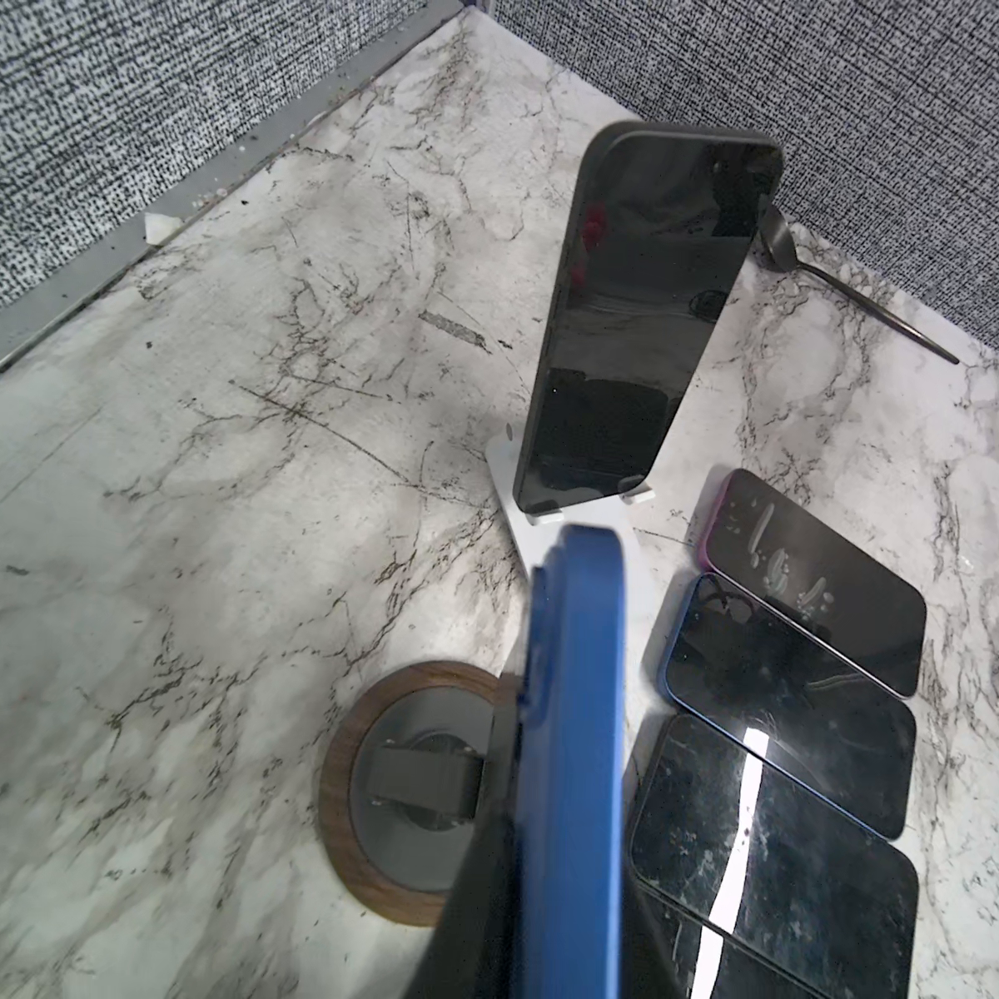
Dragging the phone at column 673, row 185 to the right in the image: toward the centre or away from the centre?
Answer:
away from the centre
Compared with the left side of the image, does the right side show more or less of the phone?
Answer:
more
